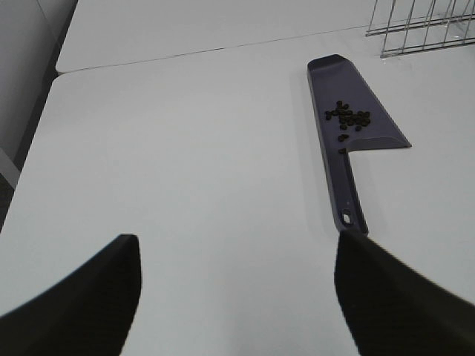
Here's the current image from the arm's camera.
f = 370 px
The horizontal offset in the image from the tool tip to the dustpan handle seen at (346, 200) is 13.0 centimetres right.
